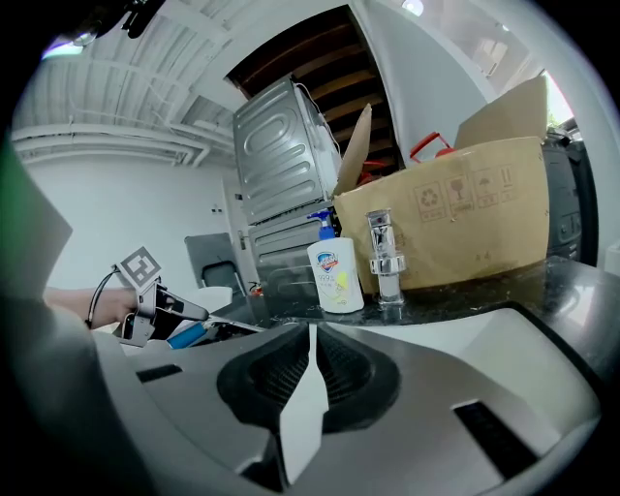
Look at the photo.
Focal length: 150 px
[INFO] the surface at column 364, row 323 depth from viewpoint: 0.235 m
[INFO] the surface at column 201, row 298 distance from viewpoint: 0.695 m
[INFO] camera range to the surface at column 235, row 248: 2.328 m
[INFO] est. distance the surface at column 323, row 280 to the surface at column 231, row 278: 2.059 m
